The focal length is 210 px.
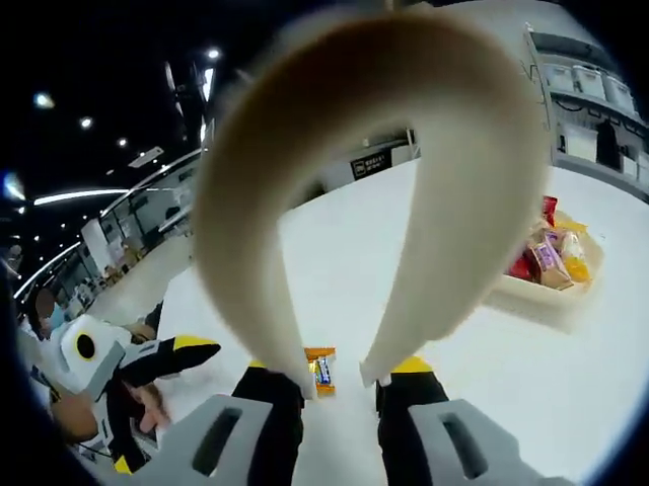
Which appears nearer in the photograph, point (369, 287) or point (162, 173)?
point (369, 287)

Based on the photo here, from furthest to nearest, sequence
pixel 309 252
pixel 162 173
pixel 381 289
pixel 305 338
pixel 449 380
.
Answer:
pixel 162 173 > pixel 309 252 > pixel 381 289 > pixel 305 338 > pixel 449 380

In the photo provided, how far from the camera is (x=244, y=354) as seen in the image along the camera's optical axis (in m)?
0.19

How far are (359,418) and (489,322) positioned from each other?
13.7 cm

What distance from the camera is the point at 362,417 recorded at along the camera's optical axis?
4.64 inches

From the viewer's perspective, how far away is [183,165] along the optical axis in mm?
3591

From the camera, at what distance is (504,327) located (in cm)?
13.7

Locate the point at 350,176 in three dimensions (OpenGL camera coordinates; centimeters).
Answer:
(14.2, 79.8, -211.9)

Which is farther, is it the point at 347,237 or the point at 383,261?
the point at 347,237

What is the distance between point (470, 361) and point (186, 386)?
0.28 metres

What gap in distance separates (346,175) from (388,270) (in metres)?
2.07

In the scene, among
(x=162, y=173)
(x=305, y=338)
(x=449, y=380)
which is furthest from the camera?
(x=162, y=173)

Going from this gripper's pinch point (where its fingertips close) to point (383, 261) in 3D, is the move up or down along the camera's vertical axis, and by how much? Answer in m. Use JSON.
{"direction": "up", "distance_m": 0.044}

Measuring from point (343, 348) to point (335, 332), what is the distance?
2.2 cm

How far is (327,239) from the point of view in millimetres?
378

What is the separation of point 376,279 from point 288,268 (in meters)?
0.14

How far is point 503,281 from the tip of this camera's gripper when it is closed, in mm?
146

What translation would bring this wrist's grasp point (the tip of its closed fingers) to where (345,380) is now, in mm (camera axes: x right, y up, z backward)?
(-4, -46, -22)

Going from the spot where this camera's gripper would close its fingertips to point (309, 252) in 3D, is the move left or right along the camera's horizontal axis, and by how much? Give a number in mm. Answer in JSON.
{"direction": "left", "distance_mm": 55}

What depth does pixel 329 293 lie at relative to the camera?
25.0cm

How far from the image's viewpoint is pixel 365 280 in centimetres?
25.3

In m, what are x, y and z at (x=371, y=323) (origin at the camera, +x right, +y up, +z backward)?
(0.033, -0.067, -0.195)

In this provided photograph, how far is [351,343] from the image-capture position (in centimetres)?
18.0

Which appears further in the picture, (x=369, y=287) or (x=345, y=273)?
(x=345, y=273)

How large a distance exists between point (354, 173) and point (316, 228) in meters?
1.84

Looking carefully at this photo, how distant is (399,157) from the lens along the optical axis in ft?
7.38

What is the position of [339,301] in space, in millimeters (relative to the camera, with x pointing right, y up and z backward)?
(3, -53, -234)
